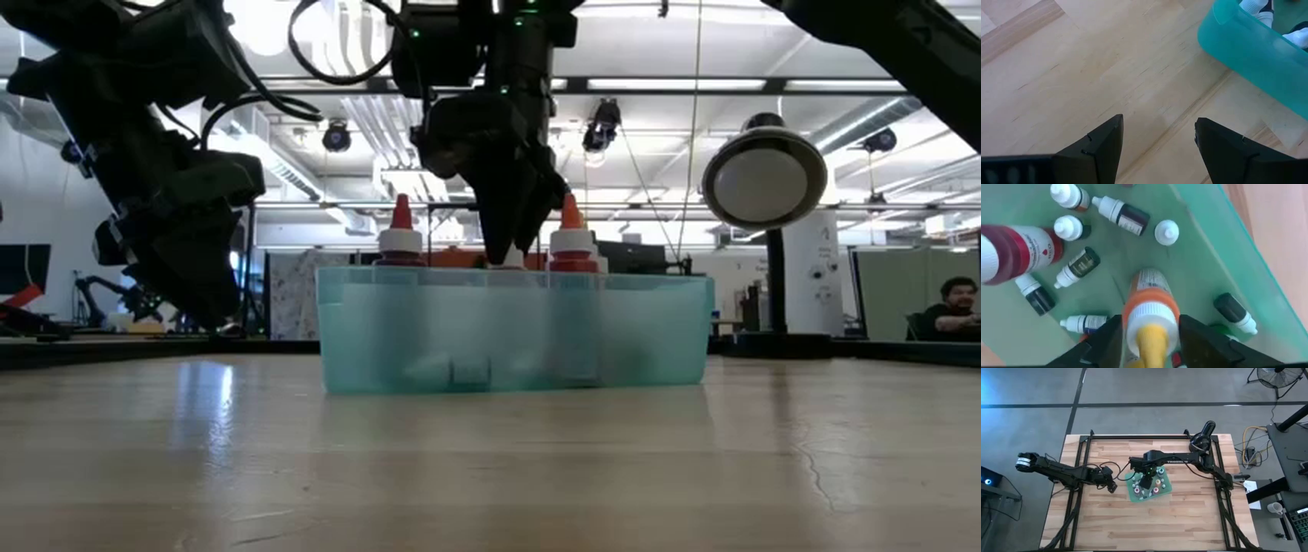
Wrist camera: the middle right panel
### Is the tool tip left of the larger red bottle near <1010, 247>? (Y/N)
N

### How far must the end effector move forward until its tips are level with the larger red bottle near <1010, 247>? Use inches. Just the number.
0.8

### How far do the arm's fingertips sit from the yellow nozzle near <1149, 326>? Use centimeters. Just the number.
1.3

